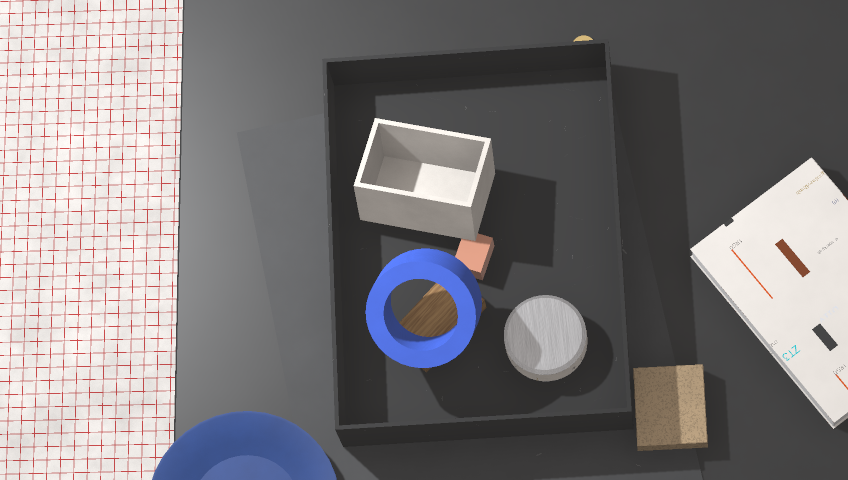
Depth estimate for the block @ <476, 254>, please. 3.46 m
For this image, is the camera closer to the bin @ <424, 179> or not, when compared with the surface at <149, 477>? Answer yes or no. Yes
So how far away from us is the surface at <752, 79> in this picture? 3.53 m
